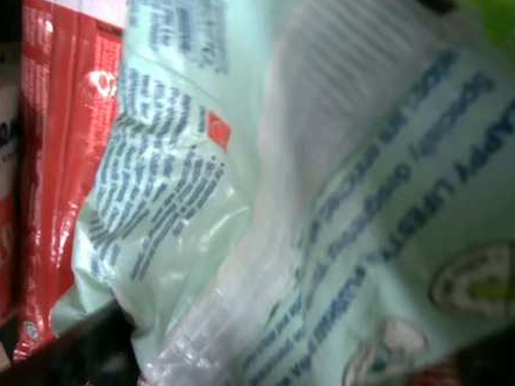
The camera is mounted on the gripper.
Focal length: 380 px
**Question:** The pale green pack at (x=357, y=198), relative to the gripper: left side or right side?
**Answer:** Right.

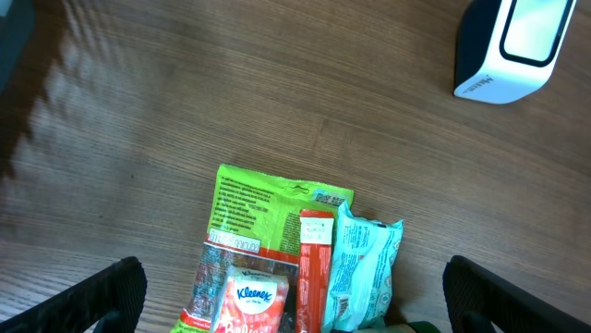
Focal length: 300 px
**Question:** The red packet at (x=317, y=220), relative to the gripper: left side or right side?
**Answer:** Right.

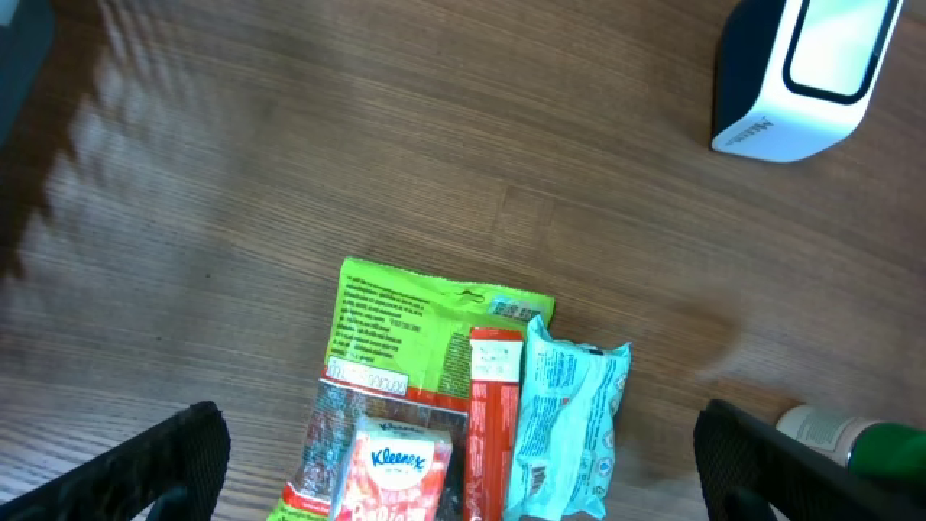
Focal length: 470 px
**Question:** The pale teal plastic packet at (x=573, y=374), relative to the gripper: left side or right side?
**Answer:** Right.

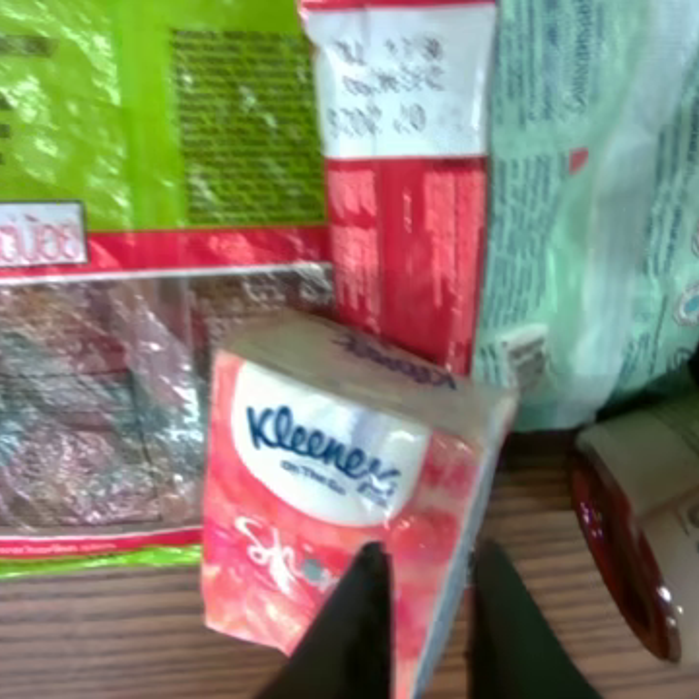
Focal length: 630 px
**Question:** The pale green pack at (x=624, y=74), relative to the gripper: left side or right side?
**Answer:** Right.

